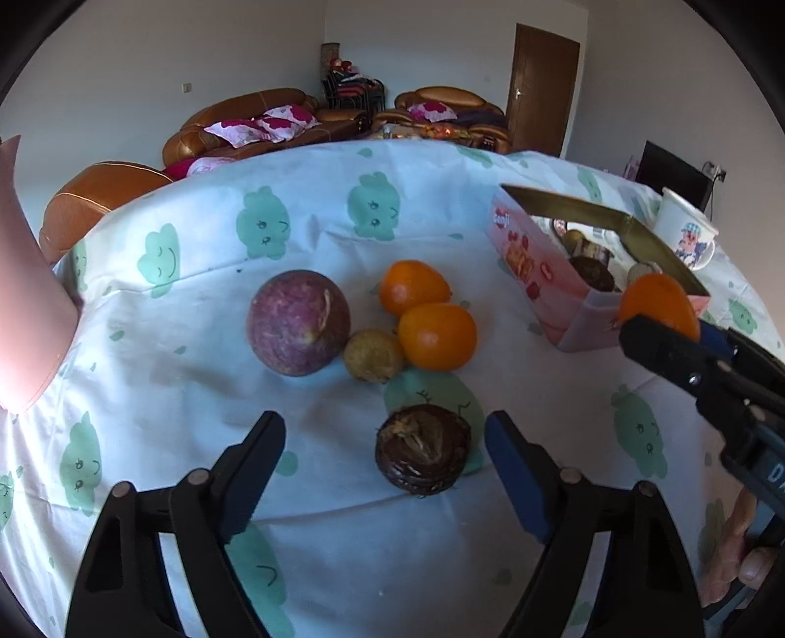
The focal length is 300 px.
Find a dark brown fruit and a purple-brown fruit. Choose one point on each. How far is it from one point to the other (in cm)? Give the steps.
Dark brown fruit: at (423, 441), depth ≈ 10.6 cm
Purple-brown fruit: at (298, 324), depth ≈ 11.9 cm
Gap in the image plane ≈ 6.6 cm
Depth gap = 11.9 - 10.6 = 1.3 cm
Straight-line distance = √(gap in the image plane² + depth gap²) = √(6.6² + 1.3²) = 6.7 cm
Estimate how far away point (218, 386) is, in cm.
13.9
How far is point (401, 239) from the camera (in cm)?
23.6
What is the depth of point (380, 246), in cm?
22.7
